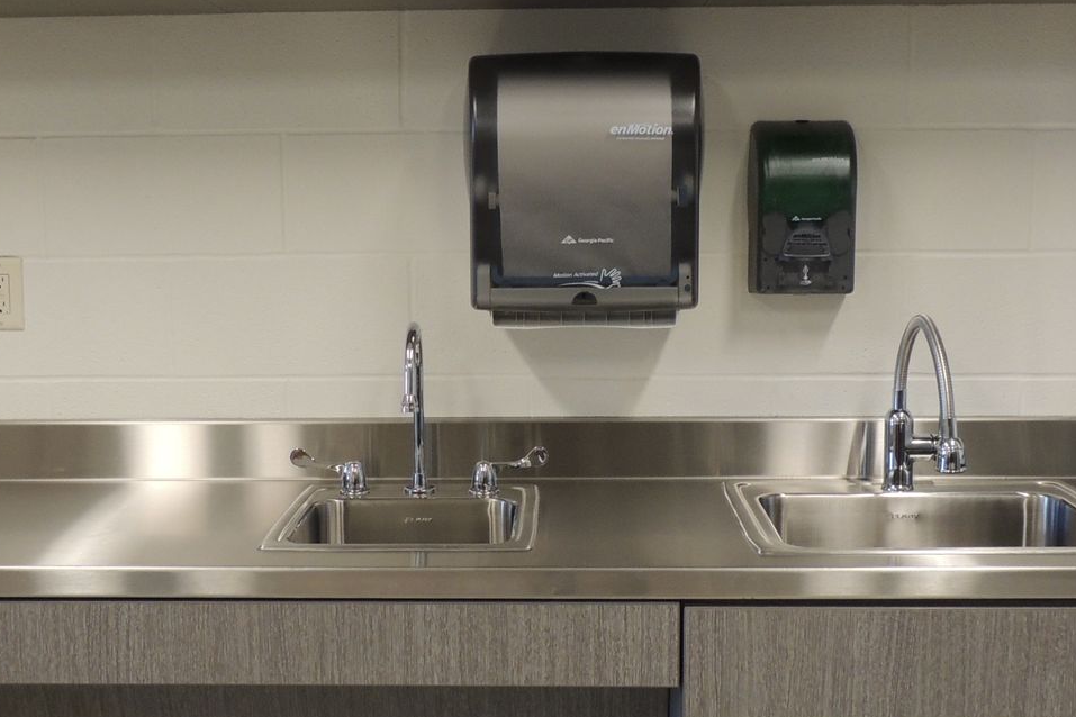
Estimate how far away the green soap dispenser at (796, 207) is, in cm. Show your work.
Opposite edges: (803, 120), (803, 294)
True size ≈ 25.2 cm
Size in the image = 294 - 120 = 174 px
Focal length ≈ 1390 px
Depth = focal length × true size / size in the image = 1390 × 25.2 / 174 = 201.3 cm
